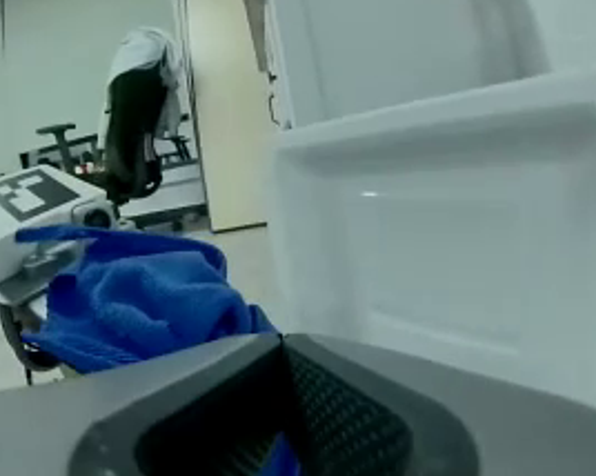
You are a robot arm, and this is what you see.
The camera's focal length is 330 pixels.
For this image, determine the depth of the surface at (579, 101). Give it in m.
0.12 m

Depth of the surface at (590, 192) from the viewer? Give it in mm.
146 mm

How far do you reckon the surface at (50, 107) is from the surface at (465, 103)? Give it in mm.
3399 mm

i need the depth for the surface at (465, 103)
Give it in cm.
16 cm

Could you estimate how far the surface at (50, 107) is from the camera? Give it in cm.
241 cm

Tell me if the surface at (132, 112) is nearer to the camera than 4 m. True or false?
True

